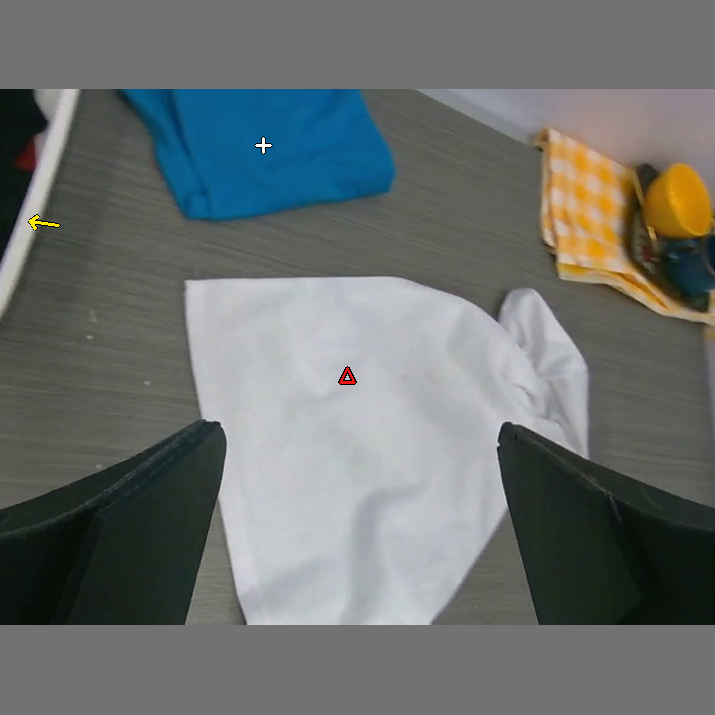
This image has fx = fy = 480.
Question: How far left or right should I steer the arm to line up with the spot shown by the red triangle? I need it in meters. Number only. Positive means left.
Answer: 0.018

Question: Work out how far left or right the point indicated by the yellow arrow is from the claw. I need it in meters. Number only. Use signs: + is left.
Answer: 0.210

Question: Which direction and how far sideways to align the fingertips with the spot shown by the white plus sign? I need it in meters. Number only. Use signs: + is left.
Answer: 0.094

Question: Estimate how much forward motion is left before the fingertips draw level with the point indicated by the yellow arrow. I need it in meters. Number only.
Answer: 0.185

